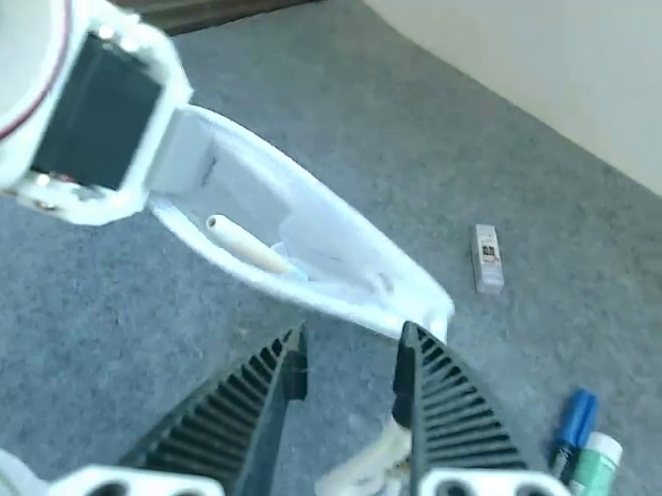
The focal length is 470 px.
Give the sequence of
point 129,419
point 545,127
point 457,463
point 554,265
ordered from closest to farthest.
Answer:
point 457,463, point 129,419, point 554,265, point 545,127

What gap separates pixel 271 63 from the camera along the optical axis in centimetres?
53.9

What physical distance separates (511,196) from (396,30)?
32.3cm

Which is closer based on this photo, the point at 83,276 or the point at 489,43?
the point at 83,276

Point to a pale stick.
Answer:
(247,245)

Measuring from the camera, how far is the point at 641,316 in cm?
34.9

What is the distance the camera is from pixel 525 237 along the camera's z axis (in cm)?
39.1

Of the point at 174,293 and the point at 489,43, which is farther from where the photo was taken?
the point at 489,43

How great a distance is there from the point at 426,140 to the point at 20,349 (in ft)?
1.239

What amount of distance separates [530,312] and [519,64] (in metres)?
0.317

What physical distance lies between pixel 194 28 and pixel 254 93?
0.522ft

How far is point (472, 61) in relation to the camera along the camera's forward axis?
564 mm

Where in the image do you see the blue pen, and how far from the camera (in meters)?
(573,417), 0.294 meters

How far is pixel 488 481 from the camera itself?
0.243ft

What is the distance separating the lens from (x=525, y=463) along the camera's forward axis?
0.080 meters

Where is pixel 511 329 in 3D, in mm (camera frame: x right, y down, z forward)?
(120, 58, 335)

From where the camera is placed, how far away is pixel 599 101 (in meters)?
0.472

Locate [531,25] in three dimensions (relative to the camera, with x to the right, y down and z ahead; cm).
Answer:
(20.1, -24.1, 50.4)

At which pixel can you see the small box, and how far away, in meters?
(485, 258), 0.359 meters

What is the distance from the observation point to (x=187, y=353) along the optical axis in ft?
1.019
